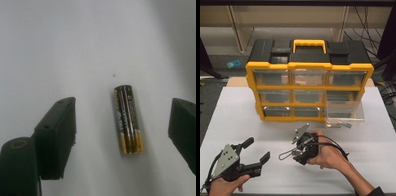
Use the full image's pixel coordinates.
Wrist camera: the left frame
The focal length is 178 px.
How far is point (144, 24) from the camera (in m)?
0.154
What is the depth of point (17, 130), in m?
0.133
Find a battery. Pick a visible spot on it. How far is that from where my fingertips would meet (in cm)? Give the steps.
Where the fingertips would meet: pixel (120, 108), depth ≈ 11.2 cm
Battery: pixel (127, 119), depth ≈ 12.4 cm
Forward = object depth - fingertip depth = 12.4 - 11.2 = 1.2 cm
Right of the fingertips ≈ 0.6 cm
Down from the fingertips ≈ 0.9 cm
Straight-line distance = √(forward² + right² + down²) = √(1.2² + 0.6² + 0.9²) = 1.6 cm
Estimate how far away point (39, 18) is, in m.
0.153
